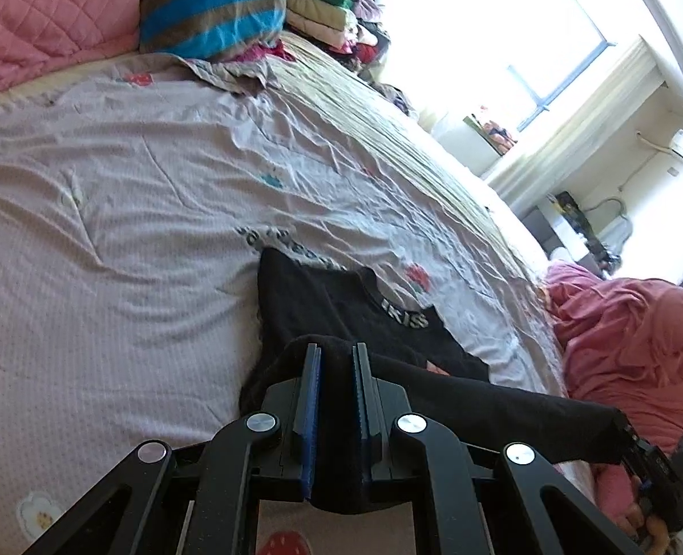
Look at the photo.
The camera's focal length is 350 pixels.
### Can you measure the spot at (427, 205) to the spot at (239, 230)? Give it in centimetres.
59.1 cm

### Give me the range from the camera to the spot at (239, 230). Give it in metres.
0.363 m

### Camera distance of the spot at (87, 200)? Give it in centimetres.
26.0 cm

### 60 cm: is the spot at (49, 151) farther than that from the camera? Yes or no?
no

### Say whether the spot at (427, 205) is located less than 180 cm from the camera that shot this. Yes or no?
yes

